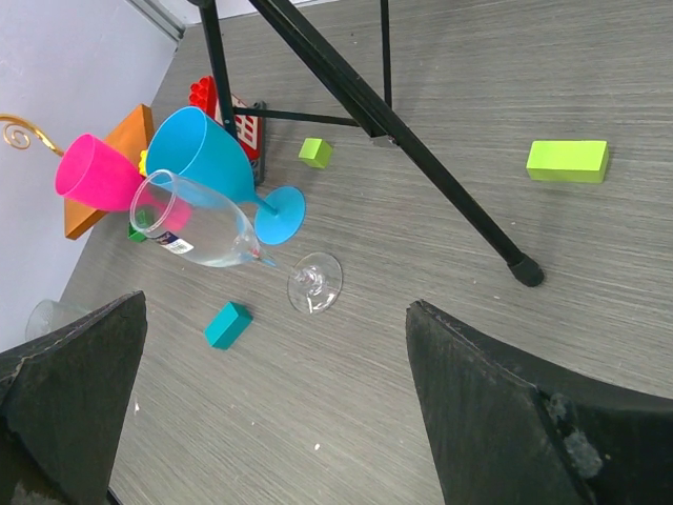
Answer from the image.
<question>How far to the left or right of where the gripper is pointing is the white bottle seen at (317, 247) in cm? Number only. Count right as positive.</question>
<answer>No white bottle in this image.</answer>
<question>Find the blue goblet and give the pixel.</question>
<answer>(211, 158)</answer>
